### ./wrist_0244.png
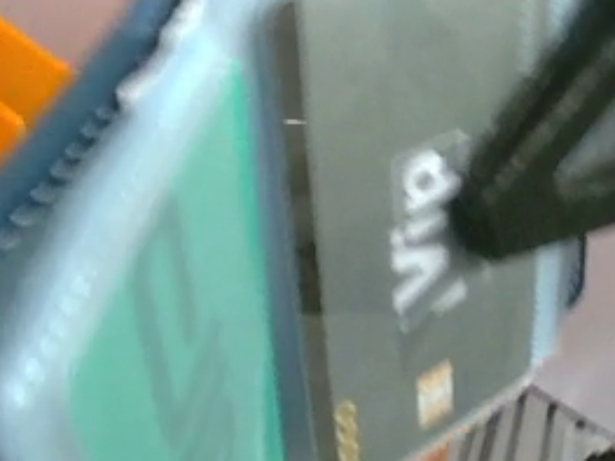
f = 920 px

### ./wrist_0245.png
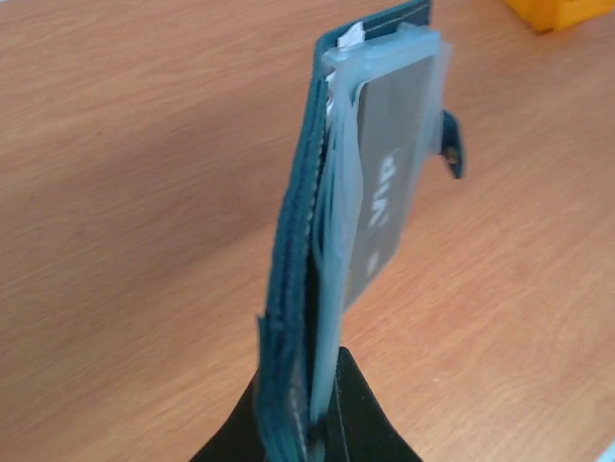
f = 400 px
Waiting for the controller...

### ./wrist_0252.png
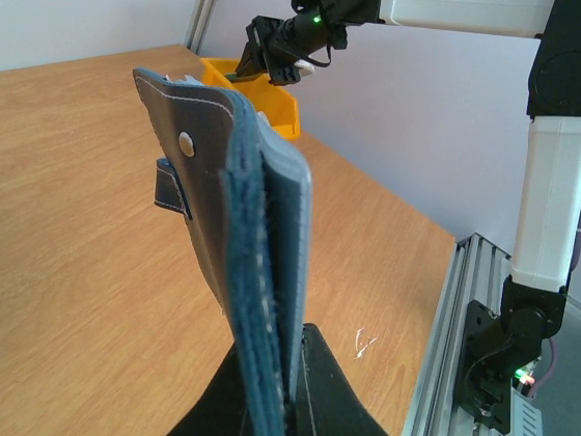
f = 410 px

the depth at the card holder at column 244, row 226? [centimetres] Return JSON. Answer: {"estimate_cm": 6.9}
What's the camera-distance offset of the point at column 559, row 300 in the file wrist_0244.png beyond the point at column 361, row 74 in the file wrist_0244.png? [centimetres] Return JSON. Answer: {"estimate_cm": 5.6}
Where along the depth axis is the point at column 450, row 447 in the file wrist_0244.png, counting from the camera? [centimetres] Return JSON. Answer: {"estimate_cm": 71.0}
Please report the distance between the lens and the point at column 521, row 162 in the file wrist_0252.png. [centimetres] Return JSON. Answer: {"estimate_cm": 72.1}
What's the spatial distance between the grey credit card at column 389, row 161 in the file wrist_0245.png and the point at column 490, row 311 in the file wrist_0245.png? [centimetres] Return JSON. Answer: {"estimate_cm": 27.4}
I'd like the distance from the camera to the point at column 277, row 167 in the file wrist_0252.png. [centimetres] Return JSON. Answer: {"estimate_cm": 6.9}
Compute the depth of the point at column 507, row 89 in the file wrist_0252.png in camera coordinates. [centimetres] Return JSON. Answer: {"estimate_cm": 67.8}
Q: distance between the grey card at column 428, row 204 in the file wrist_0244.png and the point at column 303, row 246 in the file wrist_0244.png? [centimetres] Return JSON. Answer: {"estimate_cm": 2.6}
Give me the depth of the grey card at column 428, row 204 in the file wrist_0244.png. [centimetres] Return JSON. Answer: {"estimate_cm": 13.8}
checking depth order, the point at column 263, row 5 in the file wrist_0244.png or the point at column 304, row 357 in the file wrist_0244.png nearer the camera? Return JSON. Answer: {"estimate": "point at column 263, row 5 in the file wrist_0244.png"}
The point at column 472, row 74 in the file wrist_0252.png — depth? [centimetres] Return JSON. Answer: {"estimate_cm": 68.9}
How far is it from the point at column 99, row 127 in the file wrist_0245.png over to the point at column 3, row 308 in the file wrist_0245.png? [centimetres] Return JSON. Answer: {"estimate_cm": 18.4}
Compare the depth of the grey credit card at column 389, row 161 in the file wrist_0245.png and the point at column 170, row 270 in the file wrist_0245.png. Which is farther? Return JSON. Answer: {"estimate": "point at column 170, row 270 in the file wrist_0245.png"}
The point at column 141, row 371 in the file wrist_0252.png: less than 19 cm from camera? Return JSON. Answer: {"estimate": false}
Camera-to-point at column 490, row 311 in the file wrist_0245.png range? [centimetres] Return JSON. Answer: {"estimate_cm": 34.9}
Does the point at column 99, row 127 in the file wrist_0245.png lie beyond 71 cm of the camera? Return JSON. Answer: {"estimate": false}
